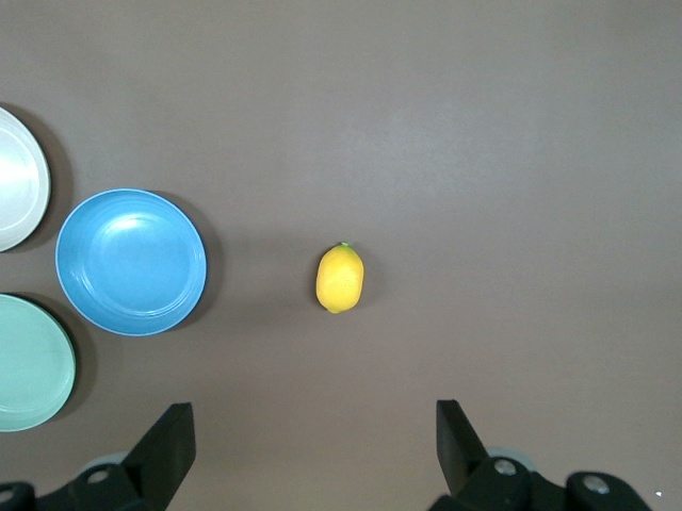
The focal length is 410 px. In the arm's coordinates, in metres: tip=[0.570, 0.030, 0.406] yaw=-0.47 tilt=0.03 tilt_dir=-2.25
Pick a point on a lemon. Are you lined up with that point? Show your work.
Lemon: at (342, 270)
Spot straight below the gripper: (333, 264)
Offset right in the image ≈ 0.011 m
Offset up in the image ≈ -0.008 m
Image right, in the arm's axes = (cos(yaw), sin(yaw)) = (cos(-0.47), sin(-0.47)) = (0.892, -0.453)
Image up, in the arm's axes = (-sin(yaw), cos(yaw)) = (0.453, 0.892)
Move = offset right × image right + offset up × image up = 0.011 × (0.892, -0.453) + (-0.008) × (0.453, 0.892) = (0.006, -0.012) m
Goal = tip + move = (0.570, 0.030) + (0.006, -0.012) = (0.576, 0.018) m
Length of the move = √(0.006² + (-0.012)²) = 0.013 m
Lined up (within 0.02 m)? 0.013 < 0.02, so yes
